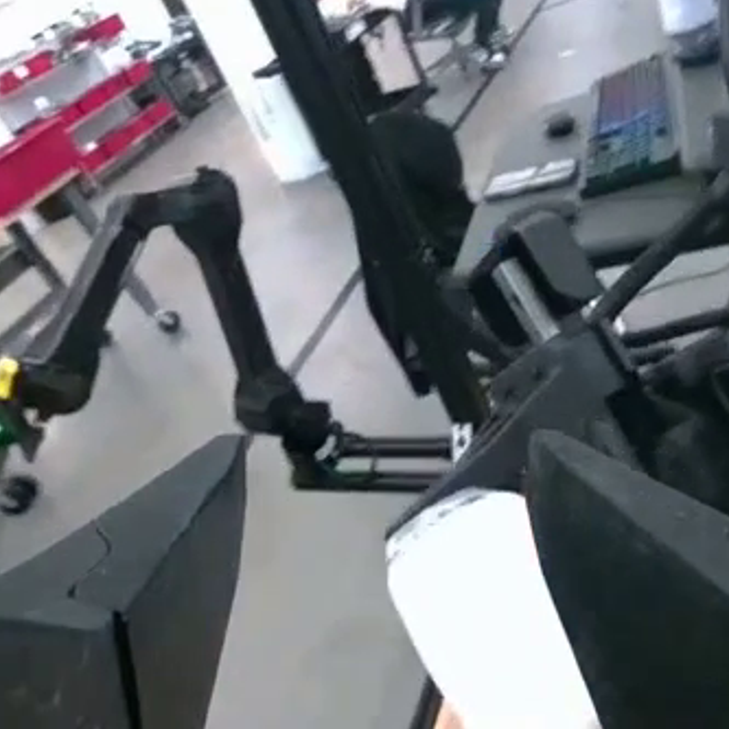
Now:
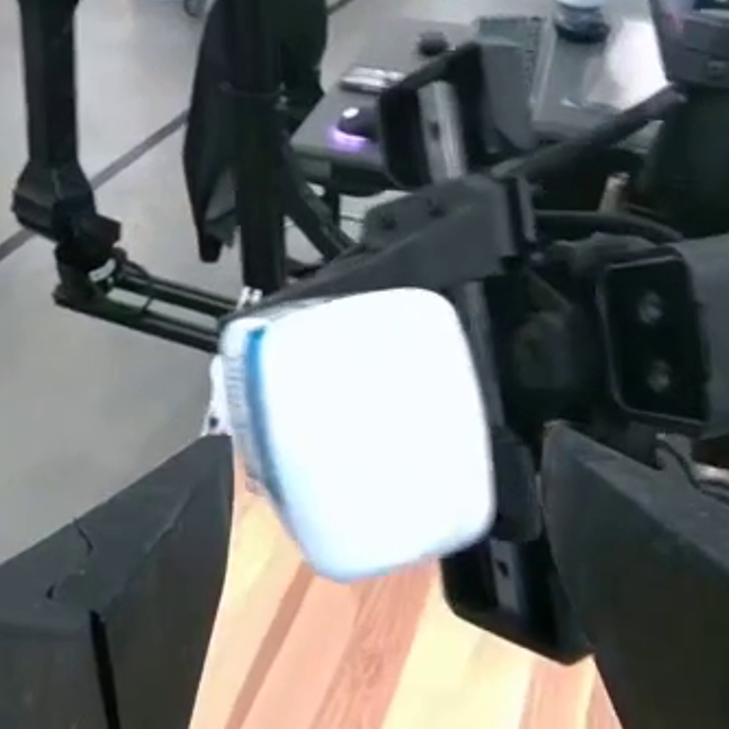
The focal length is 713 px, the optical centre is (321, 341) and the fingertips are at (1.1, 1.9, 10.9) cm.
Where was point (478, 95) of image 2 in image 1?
[536, 266]
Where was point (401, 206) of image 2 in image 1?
[512, 375]
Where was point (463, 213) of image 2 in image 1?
[556, 374]
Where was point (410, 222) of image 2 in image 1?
[523, 387]
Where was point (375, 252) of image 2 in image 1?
[506, 419]
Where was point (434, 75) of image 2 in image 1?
[500, 256]
